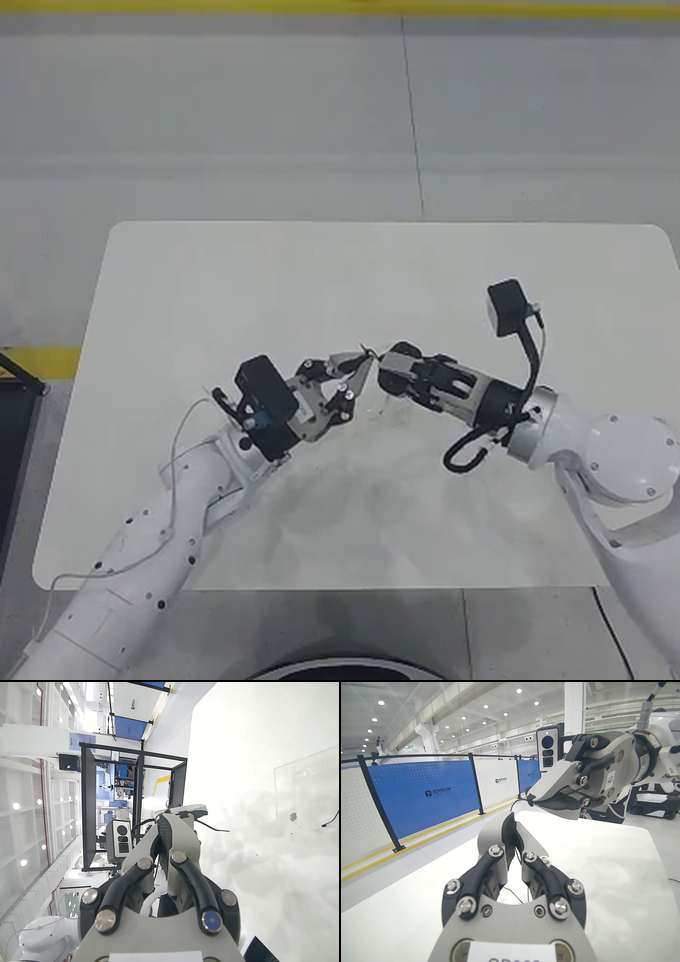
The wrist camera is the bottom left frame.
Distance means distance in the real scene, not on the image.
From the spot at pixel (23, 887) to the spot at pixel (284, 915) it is four hundred seventy-five centimetres.
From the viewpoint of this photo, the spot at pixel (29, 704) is two hundred sixty-five centimetres away.
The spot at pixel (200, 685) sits one hundred fifty-three centimetres from the camera.
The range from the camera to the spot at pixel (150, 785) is three hundred forty-seven centimetres.
